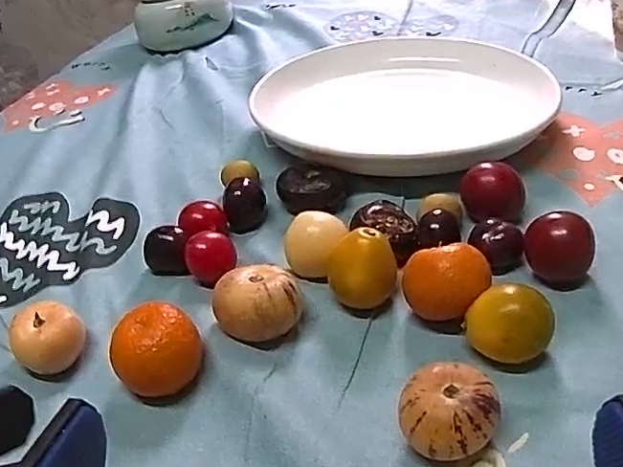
> I'd like to know the width of the pale round fruit at column 255, row 303. Give it in cm.
4.6
> whats closer to the camera the white plate at column 378, row 104 or the pale round fruit at column 255, row 303
pale round fruit
> How far does the pale round fruit at column 255, row 303 sit from the white plate at column 378, row 104? Give it in cm.
28.2
